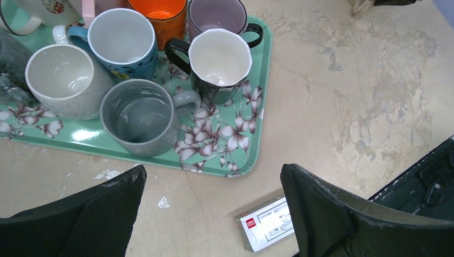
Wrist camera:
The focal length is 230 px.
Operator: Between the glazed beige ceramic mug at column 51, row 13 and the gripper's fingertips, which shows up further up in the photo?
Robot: The glazed beige ceramic mug at column 51, row 13
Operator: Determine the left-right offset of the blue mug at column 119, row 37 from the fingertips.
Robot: Left by 14.3 centimeters
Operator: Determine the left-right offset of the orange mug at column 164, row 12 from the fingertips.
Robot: Left by 11.2 centimeters
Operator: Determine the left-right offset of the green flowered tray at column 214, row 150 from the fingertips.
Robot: Left by 1.8 centimeters
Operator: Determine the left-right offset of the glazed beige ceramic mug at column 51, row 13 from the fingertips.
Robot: Left by 26.9 centimeters
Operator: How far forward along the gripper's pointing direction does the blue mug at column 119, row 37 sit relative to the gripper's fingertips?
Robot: Approx. 22.0 centimeters
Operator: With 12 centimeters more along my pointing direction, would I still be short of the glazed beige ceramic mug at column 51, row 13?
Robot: Yes
